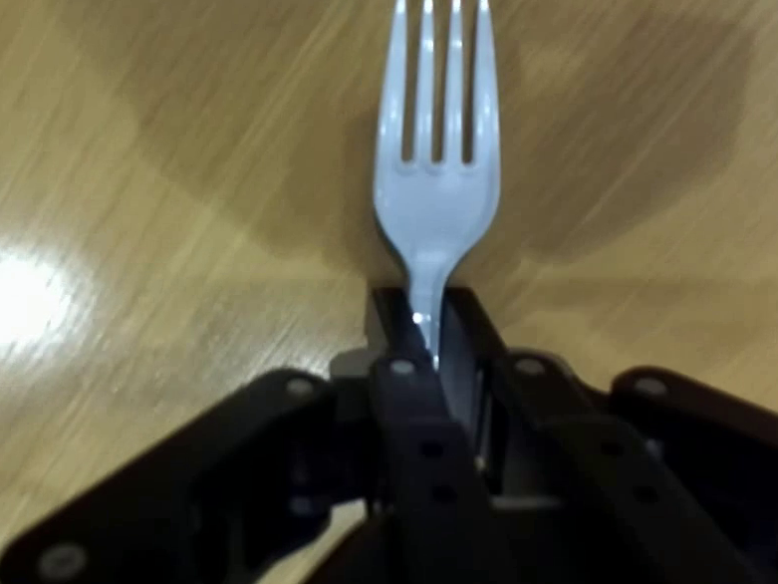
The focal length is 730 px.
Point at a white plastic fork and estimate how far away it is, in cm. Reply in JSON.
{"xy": [437, 200], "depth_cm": 16.3}
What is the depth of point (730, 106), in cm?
16.5
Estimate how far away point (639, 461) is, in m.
0.095
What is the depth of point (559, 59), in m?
0.162
